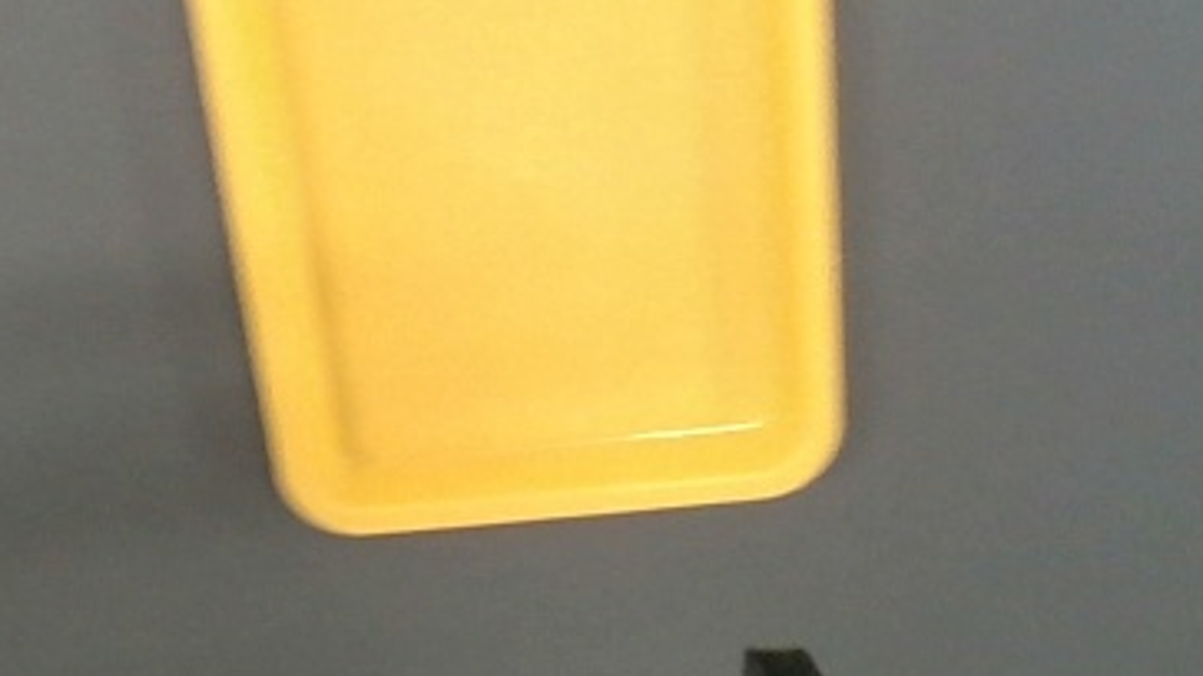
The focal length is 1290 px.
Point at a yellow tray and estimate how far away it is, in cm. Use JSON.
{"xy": [515, 140], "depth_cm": 59.1}
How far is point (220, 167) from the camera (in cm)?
60.4
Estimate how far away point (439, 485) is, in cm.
63.7
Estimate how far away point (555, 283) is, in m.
0.61
